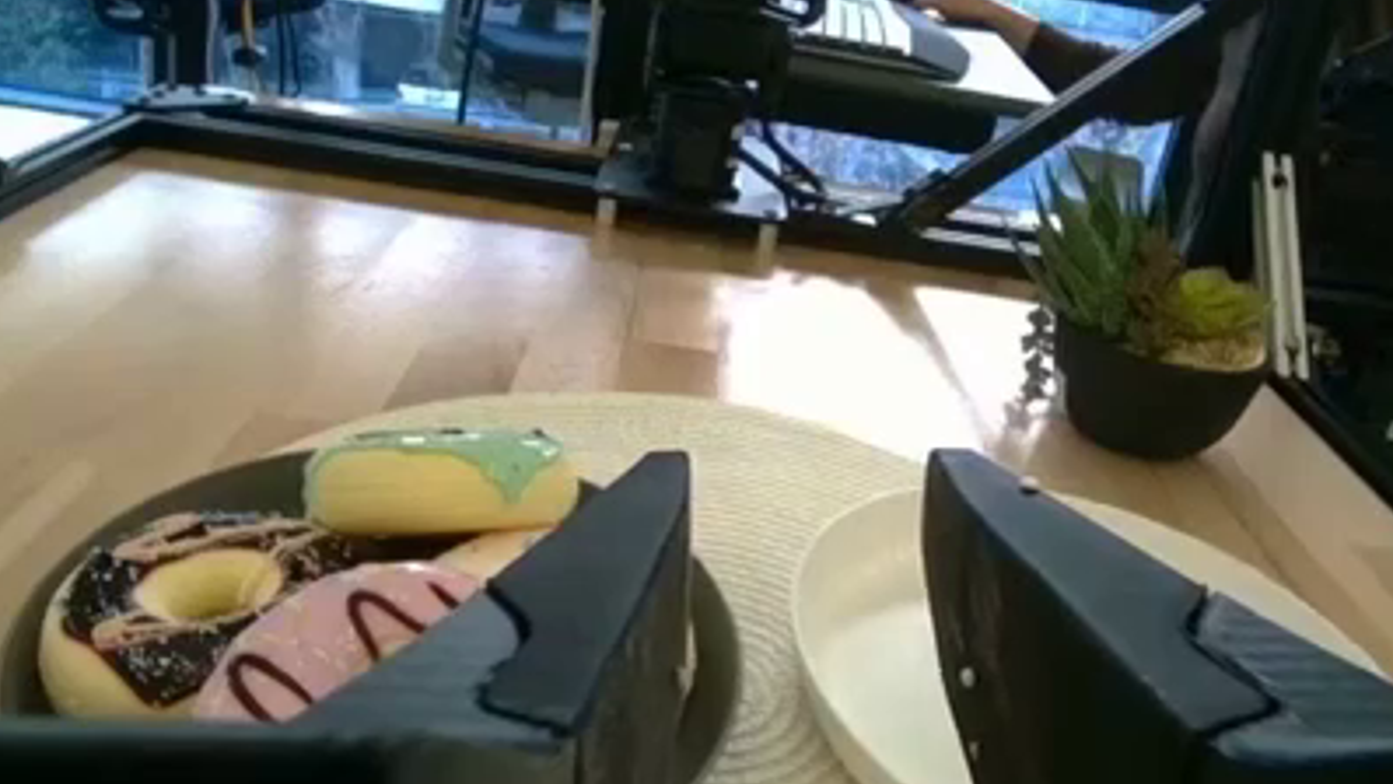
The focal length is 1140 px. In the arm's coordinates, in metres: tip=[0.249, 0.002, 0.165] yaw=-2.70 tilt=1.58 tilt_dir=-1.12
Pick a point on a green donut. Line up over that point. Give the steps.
Green donut: at (442, 477)
Going straight down, the gripper lands: below the picture
Offset right in the picture ≈ -0.072 m
Offset up in the picture ≈ 0.194 m
Picture right, in the arm's axes = (cos(yaw), sin(yaw)) = (cos(-2.70), sin(-2.70)) = (-0.904, -0.427)
Picture up, in the arm's axes = (-sin(yaw), cos(yaw)) = (0.427, -0.904)
Move = offset right × picture right + offset up × picture up = -0.072 × (-0.904, -0.427) + 0.194 × (0.427, -0.904) = (0.148, -0.145) m
Goal = tip + move = (0.249, 0.002) + (0.148, -0.145) = (0.397, -0.143) m
Length of the move = √(0.148² + (-0.145)²) = 0.207 m
Lined up before the move (within 0.02 m)? 0.207 ≥ 0.02, so no
